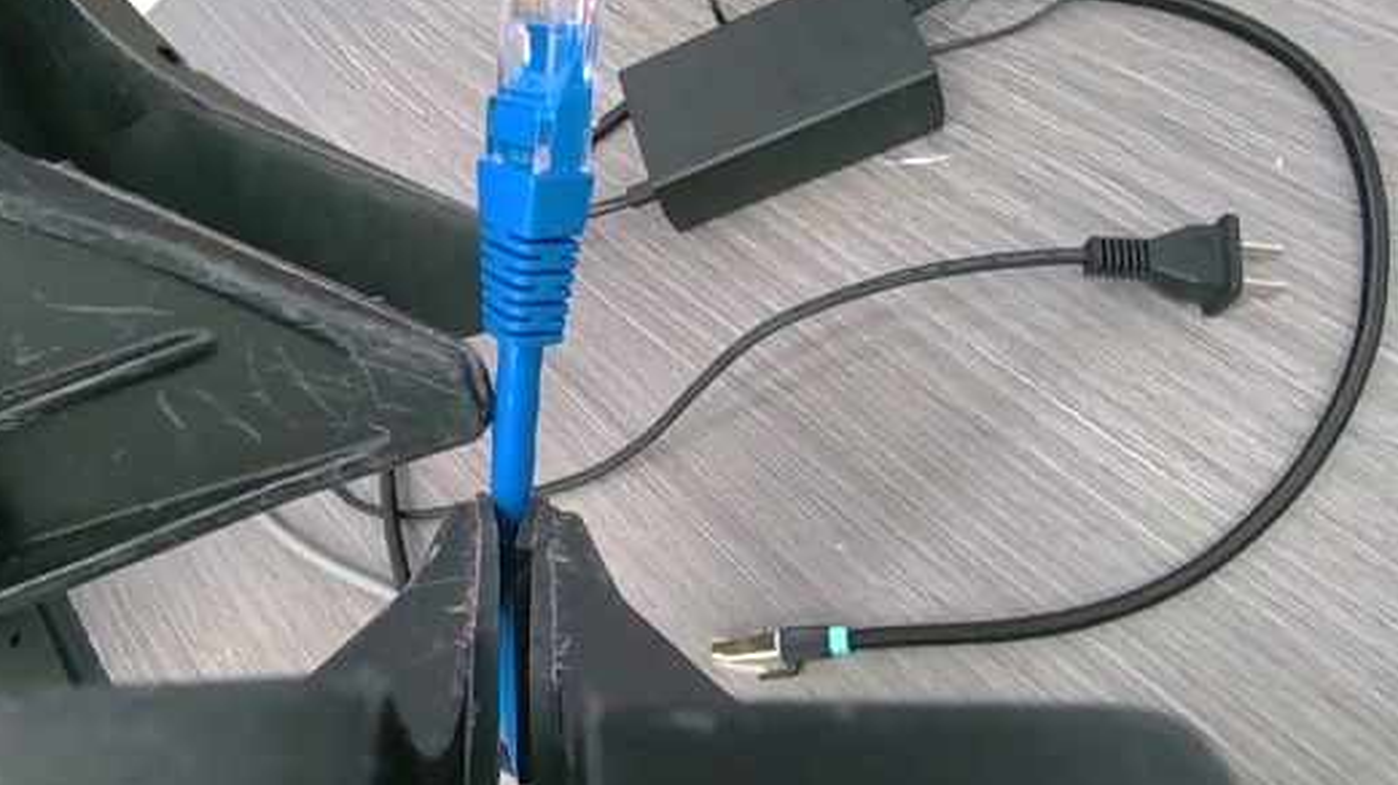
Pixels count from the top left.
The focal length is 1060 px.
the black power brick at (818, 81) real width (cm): 6.4
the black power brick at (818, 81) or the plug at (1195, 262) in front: plug
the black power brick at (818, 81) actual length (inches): 4.0
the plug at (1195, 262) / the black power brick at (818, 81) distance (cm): 13.2
